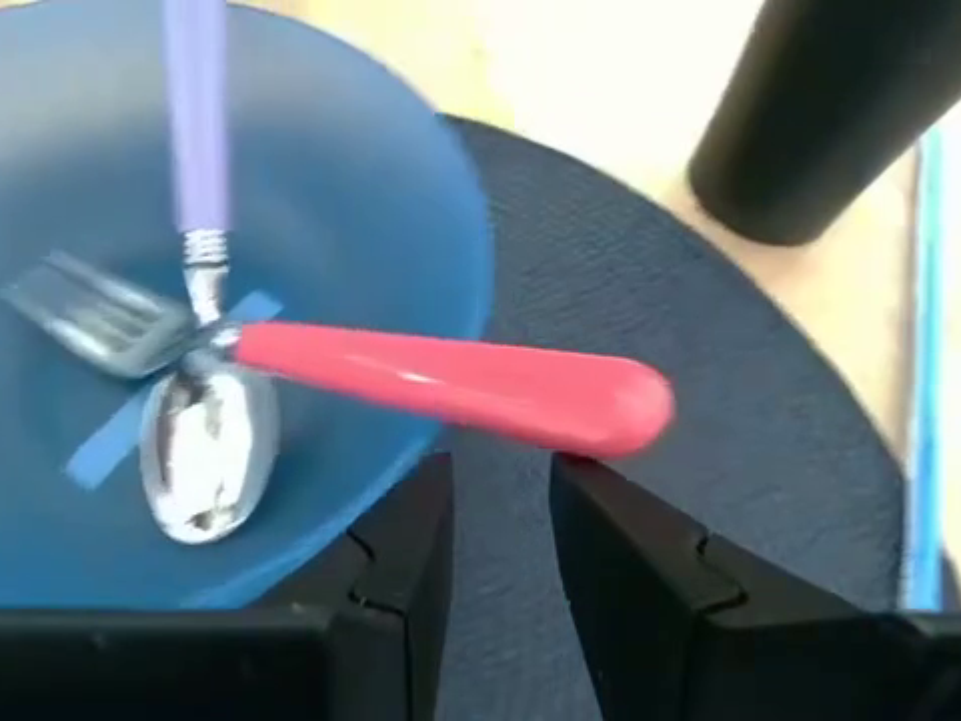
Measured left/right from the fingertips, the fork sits 101 millimetres left.
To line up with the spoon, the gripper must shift left.
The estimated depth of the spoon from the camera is 161 millimetres.
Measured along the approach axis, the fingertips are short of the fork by 86 millimetres.
